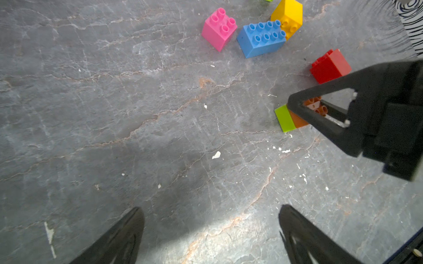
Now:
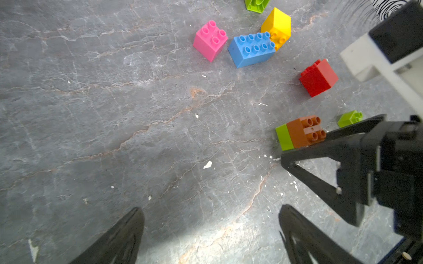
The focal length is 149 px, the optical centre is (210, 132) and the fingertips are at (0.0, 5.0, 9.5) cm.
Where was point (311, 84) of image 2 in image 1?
[323, 75]
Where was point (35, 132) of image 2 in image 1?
[48, 119]
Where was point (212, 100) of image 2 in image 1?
[221, 91]
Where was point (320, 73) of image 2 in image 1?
[332, 63]
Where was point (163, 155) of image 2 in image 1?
[172, 144]
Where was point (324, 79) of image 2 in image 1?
[337, 69]
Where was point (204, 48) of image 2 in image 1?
[213, 37]
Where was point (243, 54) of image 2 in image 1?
[252, 43]
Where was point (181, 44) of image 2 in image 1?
[189, 33]
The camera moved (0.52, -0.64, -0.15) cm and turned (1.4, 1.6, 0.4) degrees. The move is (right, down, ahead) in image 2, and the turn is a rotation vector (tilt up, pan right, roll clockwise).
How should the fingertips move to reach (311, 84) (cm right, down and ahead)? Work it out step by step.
Match in image 1: (323, 75)
Lens distortion: small
Without the rotation = (323, 75) rotated by (-1.4, -1.6, -0.4) degrees = (315, 79)
Parallax in y = 79 − 84 = -5 px, too small to triangulate
Depth by eye ≈ 24.5 cm
Right of the camera ≈ 16.8 cm
Down from the camera ≈ -7.4 cm
From the fingertips = (right, down, depth) − fingertips = (16.8, -7.4, 24.5) − (0.0, 5.0, 9.5) = (16.8, -12.4, 15.0) cm
Between the fingers? no
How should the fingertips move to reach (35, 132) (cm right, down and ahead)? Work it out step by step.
Match in image 1: (48, 119)
Lens distortion: small
Without the rotation = (48, 119) rotated by (-1.4, -1.6, -0.4) degrees = (39, 123)
Parallax in y = 123 − 132 = -9 px, too small to triangulate
Depth by eye ≈ 12.2 cm
Right of the camera = (x − centre x) × depth / focal length = (35 − 210) × 12.2 / 149 = -14.3 cm
Down from the camera = (y − centre y) × depth / focal length = (132 − 132) × 12.2 / 149 = 0.0 cm
From the fingertips = (right, down, depth) − fingertips = (-14.3, 0.0, 12.2) − (0.0, 5.0, 9.5) = (-14.3, -5.0, 2.7) cm
Between the fingers? no
